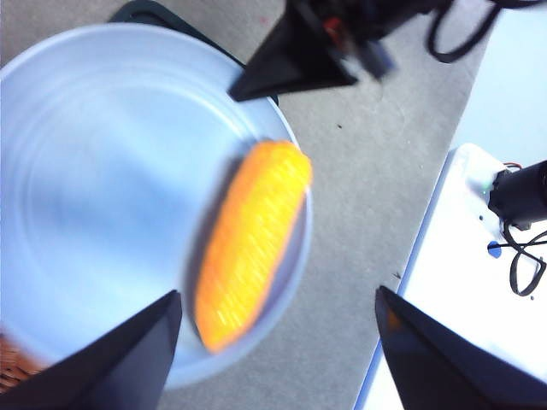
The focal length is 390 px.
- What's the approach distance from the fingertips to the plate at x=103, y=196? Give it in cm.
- 11.4 cm
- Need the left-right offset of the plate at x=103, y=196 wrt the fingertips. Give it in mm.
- 106 mm to the left
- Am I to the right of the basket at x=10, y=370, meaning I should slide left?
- yes
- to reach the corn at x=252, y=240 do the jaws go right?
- no
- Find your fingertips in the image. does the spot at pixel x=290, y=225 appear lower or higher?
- higher
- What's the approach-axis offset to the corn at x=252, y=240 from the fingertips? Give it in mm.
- 124 mm
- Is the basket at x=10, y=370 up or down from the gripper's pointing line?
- down
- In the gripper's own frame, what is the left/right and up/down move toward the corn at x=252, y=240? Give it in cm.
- 1.9 cm to the left, 3.9 cm down
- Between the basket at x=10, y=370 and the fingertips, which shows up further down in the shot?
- the basket at x=10, y=370
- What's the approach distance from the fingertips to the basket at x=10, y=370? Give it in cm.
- 7.1 cm
